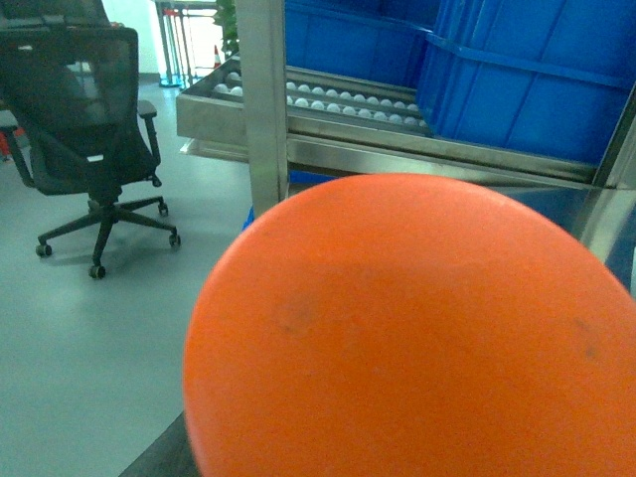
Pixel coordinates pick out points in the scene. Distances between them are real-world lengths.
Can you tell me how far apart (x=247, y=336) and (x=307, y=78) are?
113.5 centimetres

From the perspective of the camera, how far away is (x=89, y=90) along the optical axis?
4.997ft

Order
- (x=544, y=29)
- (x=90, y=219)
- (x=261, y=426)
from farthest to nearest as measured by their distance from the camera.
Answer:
(x=90, y=219), (x=544, y=29), (x=261, y=426)

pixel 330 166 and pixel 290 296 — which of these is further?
pixel 330 166

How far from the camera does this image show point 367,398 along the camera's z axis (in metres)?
0.062

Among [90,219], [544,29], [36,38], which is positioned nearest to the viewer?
[544,29]

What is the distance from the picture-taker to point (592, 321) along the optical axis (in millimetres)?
68

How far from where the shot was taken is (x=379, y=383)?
0.063 metres

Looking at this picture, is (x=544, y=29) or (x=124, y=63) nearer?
(x=544, y=29)

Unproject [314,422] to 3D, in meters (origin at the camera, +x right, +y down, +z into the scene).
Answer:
(-0.002, 0.027, 0.061)

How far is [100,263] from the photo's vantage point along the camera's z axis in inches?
70.43

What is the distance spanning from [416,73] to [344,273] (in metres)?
1.237

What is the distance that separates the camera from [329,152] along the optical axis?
2.281 ft

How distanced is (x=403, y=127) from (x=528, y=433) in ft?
2.920

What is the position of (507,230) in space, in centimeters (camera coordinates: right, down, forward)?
(3.4, -0.3, 7.6)

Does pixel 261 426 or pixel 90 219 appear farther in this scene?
pixel 90 219

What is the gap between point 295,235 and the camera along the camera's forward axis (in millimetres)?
76

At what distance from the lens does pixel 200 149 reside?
75.2 cm

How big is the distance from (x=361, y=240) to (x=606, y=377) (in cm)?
4.5

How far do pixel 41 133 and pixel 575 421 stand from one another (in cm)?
188.4

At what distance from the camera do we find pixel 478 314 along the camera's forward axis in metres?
0.067

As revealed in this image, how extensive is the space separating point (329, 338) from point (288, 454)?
1.8cm

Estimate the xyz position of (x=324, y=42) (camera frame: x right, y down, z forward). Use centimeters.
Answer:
(-0.4, -57.1, 110.9)
